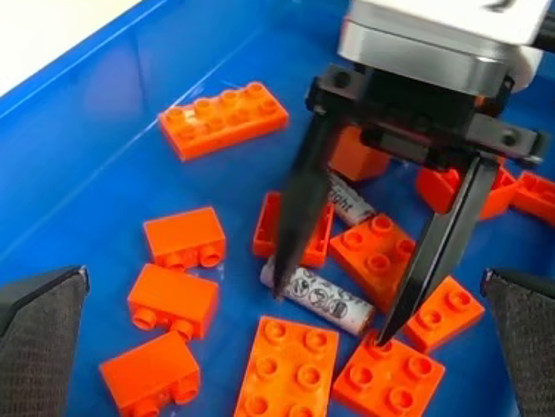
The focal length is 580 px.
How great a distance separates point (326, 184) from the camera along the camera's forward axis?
21.7 cm

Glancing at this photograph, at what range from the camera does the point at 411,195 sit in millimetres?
276

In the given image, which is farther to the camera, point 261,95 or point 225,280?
point 261,95

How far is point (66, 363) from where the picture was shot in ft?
0.282

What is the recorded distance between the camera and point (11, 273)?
0.231 meters

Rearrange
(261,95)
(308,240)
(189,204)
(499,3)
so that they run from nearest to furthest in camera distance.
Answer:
(499,3) → (308,240) → (189,204) → (261,95)

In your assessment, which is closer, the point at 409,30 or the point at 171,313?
the point at 409,30

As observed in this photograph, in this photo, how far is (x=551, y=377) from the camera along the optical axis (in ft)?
0.271

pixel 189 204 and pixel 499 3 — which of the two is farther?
pixel 189 204

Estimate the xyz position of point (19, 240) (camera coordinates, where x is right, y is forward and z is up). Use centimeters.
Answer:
(-11.1, 24.0, -1.4)

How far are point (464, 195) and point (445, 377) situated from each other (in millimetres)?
67

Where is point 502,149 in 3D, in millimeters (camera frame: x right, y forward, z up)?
(72, 193, 19)

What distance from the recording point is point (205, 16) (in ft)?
1.018

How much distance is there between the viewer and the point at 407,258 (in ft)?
0.783

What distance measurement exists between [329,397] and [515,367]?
0.119 metres

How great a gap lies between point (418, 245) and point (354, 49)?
0.081 m

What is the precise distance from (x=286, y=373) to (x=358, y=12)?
119 mm

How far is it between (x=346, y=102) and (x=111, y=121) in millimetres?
122

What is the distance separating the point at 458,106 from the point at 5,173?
0.555ft

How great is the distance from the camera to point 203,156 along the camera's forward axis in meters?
0.287

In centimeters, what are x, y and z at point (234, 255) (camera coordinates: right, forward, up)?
(-1.8, 24.6, -2.0)

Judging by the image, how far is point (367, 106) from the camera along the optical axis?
0.197m

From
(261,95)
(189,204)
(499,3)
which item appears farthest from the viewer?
(261,95)
